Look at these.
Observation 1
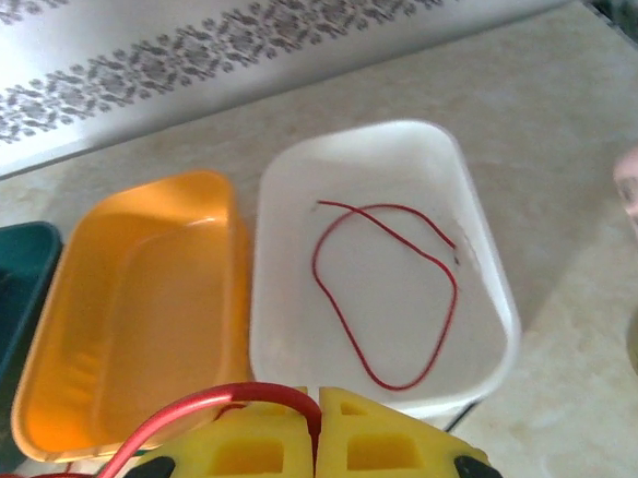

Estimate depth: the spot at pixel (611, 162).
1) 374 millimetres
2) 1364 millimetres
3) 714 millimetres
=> 1
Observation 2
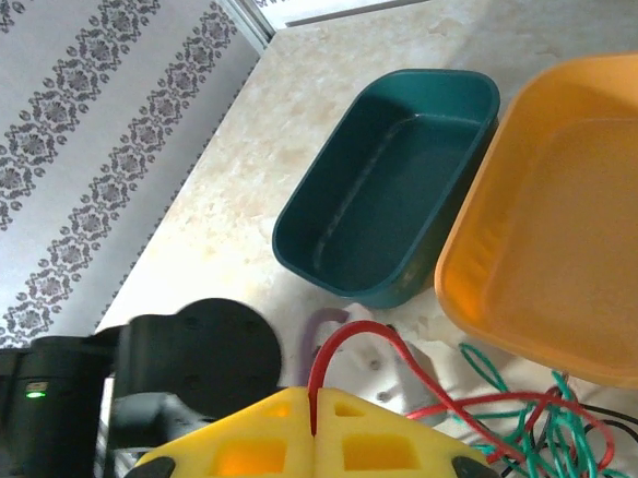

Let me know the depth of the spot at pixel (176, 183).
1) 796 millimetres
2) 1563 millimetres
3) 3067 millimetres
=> 1
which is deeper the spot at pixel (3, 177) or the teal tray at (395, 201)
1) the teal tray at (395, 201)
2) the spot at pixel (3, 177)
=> 2
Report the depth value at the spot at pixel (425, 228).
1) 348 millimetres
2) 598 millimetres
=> 1
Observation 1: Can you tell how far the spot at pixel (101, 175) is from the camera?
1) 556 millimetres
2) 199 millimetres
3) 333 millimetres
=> 1
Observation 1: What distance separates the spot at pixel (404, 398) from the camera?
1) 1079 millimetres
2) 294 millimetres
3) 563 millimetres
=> 2
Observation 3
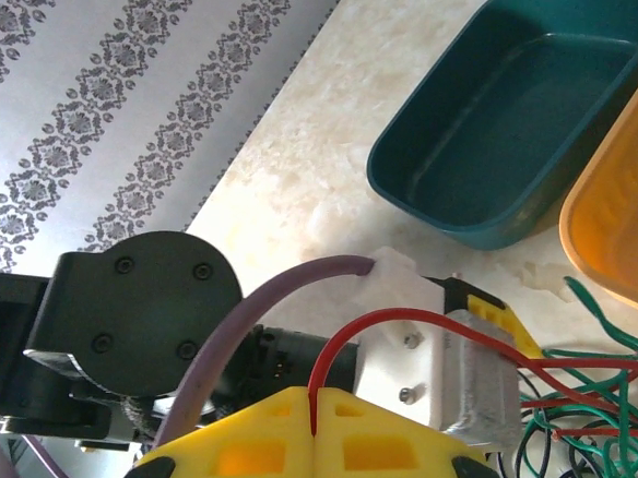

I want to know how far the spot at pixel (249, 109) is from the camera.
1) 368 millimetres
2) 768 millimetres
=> 2
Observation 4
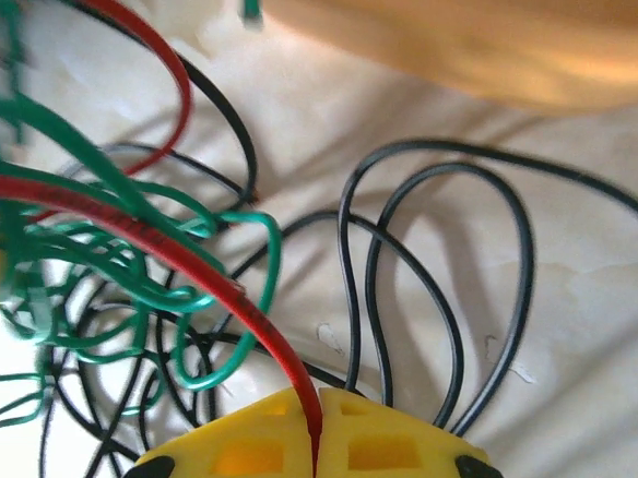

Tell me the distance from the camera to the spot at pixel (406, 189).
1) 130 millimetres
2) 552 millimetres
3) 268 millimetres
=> 1
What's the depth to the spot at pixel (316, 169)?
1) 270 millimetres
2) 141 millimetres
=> 2
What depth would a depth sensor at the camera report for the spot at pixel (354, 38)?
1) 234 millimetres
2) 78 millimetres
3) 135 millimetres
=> 3
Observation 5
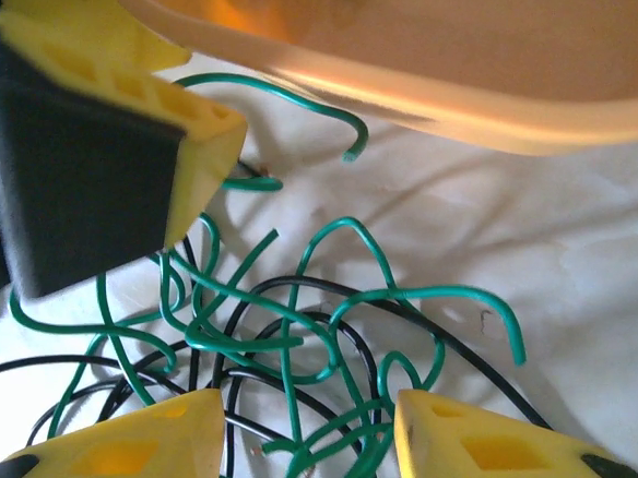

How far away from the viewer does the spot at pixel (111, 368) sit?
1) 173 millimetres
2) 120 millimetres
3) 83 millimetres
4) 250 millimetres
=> 1
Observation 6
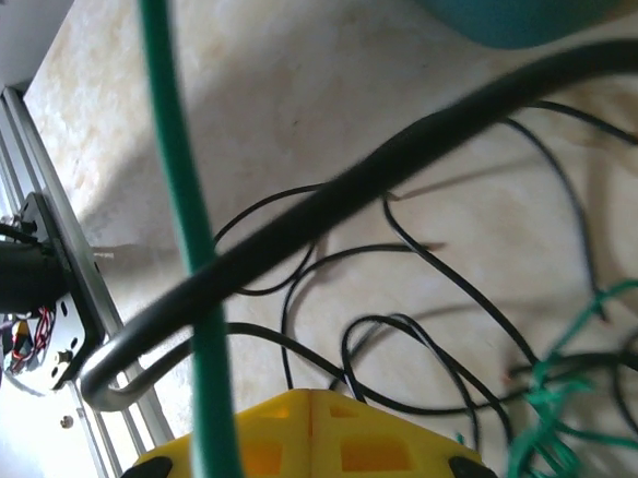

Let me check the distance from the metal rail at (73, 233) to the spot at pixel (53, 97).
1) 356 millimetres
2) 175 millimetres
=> 2
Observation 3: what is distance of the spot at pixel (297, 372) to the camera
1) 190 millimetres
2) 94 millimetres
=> 1
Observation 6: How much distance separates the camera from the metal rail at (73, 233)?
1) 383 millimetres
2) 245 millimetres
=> 1
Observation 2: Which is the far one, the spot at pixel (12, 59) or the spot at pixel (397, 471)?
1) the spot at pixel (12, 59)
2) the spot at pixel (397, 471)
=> 1
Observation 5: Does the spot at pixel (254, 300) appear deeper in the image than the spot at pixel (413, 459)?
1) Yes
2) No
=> 1
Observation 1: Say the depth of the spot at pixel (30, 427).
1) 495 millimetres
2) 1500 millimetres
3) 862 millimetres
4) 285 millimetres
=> 4
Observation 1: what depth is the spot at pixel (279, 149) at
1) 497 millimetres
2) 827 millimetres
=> 1
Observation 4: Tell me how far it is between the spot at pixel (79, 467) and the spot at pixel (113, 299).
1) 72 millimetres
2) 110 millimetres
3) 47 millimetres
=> 1
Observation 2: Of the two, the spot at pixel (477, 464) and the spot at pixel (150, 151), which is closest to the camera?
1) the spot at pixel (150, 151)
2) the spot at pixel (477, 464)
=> 2
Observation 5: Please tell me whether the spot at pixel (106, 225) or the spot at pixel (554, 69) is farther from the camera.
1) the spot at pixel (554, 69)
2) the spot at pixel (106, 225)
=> 1
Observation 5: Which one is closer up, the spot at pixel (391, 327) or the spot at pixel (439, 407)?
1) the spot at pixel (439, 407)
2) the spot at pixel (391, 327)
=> 1
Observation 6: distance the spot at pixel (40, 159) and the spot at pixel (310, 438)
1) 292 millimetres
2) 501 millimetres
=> 2
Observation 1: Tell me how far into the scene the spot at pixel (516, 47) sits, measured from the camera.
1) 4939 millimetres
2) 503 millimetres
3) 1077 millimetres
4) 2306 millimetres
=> 2
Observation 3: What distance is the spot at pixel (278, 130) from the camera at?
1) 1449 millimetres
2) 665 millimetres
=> 2
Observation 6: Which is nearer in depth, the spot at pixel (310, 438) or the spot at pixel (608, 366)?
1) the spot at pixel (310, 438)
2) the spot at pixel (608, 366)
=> 1
